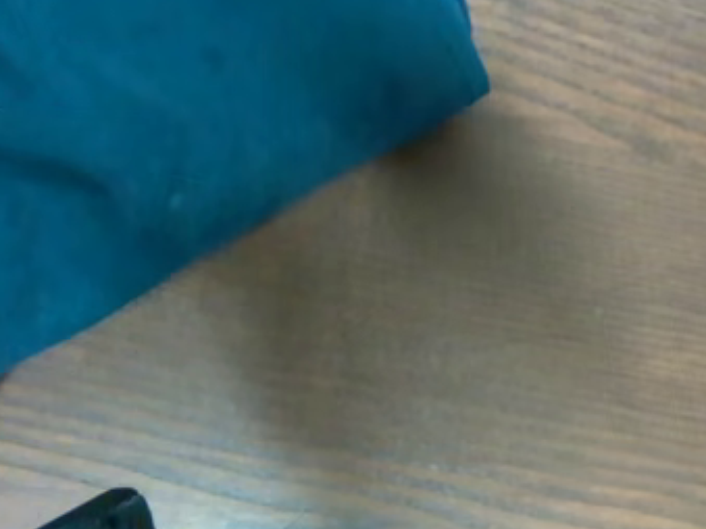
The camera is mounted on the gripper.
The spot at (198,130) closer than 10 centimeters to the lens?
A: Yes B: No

B: No

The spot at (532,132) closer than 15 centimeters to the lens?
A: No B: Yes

A: No

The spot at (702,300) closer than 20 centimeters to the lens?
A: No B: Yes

A: No

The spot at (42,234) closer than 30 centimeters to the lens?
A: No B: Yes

B: Yes

